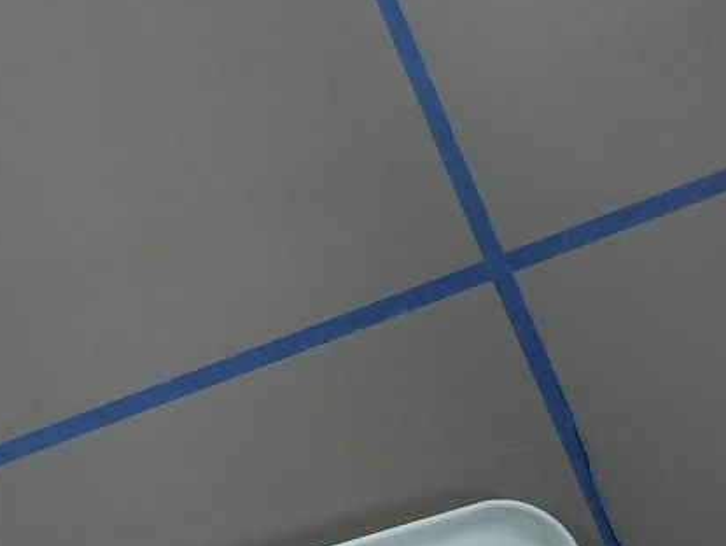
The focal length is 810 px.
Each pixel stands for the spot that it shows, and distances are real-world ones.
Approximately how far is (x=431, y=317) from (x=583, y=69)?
143mm

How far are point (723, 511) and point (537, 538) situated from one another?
81 mm

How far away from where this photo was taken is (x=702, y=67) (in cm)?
40.1

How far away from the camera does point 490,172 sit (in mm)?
397

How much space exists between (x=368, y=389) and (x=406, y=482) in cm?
4.5

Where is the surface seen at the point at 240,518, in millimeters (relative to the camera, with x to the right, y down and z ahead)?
(-57, 114, 372)

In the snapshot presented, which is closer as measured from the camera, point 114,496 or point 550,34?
point 114,496

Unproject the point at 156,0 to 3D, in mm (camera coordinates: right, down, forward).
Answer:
(-108, -142, 420)

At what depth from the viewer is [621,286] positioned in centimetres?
38.5

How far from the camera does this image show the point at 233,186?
401mm

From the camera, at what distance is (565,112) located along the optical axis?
0.40 metres

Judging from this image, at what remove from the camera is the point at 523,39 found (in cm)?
40.8

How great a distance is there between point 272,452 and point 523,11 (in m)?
0.25

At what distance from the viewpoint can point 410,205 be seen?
395mm

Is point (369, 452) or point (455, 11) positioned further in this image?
point (455, 11)

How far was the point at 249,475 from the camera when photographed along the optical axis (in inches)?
14.79

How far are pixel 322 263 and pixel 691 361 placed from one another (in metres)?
0.17

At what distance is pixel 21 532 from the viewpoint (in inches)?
14.75

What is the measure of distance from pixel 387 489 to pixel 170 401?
11.0cm

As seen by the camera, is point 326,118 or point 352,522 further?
point 326,118

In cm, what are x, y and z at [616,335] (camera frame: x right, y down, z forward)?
(11.6, 2.8, 38.1)
